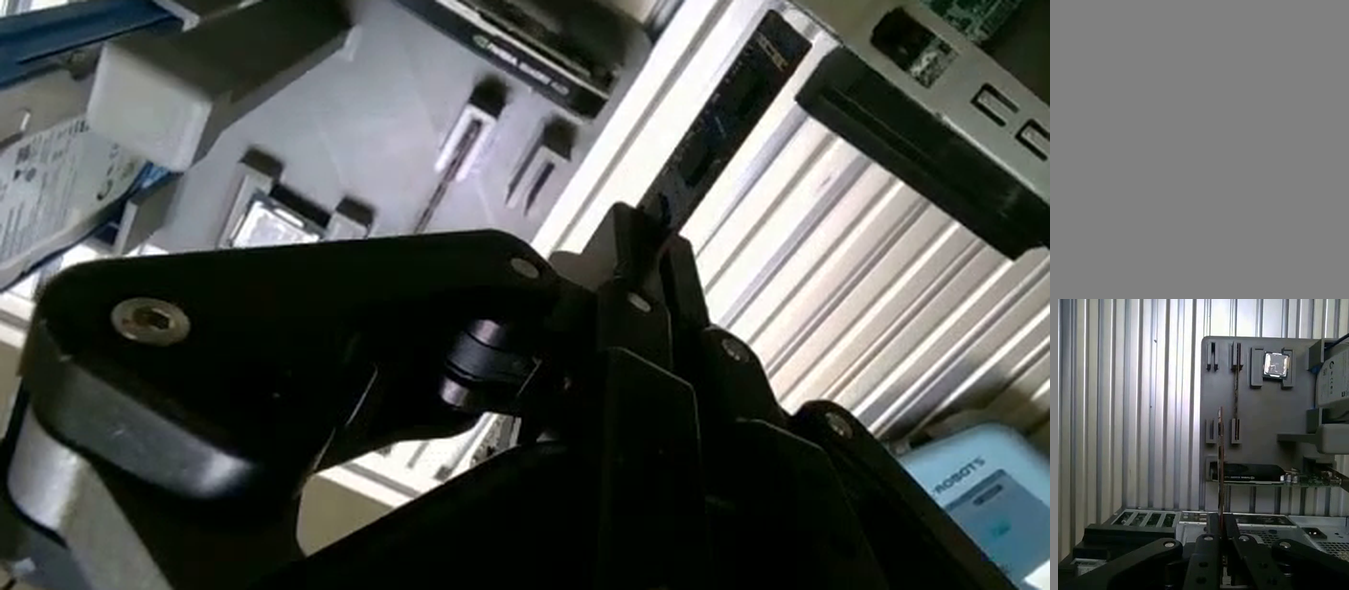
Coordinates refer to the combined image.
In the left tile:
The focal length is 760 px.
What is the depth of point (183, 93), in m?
0.20
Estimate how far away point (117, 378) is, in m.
0.07
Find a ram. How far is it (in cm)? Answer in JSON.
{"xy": [738, 113], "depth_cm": 14.2}
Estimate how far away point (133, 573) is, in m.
0.06
